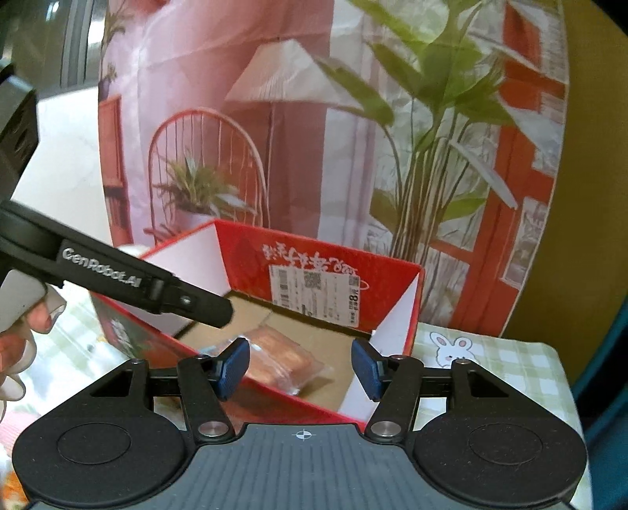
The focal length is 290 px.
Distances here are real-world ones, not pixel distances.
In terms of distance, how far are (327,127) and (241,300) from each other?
1.074 feet

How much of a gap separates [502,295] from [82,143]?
141.6 centimetres

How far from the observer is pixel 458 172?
388 millimetres

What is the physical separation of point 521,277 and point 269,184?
1.649 feet

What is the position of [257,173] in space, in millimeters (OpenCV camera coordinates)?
(-86, -202, 569)

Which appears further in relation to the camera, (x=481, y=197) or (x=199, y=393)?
(x=481, y=197)

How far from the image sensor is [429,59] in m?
0.327

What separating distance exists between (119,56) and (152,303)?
0.971 meters

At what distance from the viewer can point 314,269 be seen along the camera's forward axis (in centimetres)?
39.0

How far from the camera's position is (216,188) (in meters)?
0.635

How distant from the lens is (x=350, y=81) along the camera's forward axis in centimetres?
40.4

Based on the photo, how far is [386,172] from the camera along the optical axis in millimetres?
449

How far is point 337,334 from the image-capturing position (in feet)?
1.345

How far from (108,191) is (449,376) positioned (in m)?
1.144

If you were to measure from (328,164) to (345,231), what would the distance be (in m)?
0.127

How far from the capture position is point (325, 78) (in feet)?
1.376

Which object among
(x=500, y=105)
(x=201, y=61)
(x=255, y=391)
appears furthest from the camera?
(x=201, y=61)

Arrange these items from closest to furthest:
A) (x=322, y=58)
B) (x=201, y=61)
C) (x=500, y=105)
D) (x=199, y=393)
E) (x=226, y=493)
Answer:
(x=226, y=493), (x=199, y=393), (x=500, y=105), (x=322, y=58), (x=201, y=61)

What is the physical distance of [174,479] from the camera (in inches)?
1.57

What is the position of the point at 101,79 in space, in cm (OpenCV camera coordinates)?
(-69.6, -68.2, 67.6)

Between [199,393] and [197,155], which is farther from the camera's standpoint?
[197,155]

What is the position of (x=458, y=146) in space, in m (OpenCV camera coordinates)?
(0.243, -0.194, 0.371)

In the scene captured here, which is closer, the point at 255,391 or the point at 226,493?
the point at 226,493
